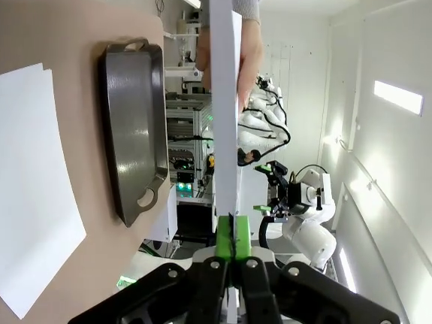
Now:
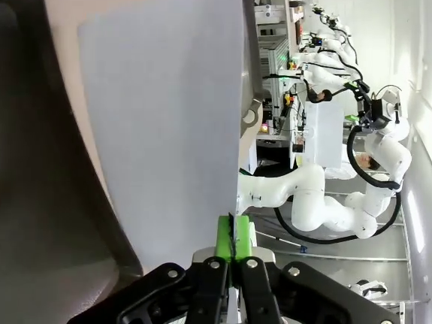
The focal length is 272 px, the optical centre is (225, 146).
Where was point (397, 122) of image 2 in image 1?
[318, 209]
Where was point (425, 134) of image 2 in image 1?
[357, 192]
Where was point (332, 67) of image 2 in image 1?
[260, 129]
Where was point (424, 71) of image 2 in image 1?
[357, 131]
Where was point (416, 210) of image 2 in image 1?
[348, 268]
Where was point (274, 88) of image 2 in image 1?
[197, 150]
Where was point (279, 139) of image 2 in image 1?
[201, 202]
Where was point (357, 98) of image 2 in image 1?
[272, 182]
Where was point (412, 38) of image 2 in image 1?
[346, 99]
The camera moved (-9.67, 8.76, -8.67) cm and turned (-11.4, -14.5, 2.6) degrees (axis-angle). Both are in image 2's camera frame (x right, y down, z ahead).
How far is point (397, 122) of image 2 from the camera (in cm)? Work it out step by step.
Match in image 1: (318, 209)
Lens distortion: too large to triangulate
Depth by eye ≈ 66.6 cm
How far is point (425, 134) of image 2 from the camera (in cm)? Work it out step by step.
Match in image 1: (357, 192)
Lens distortion: too large to triangulate
Depth by eye ≈ 325.6 cm
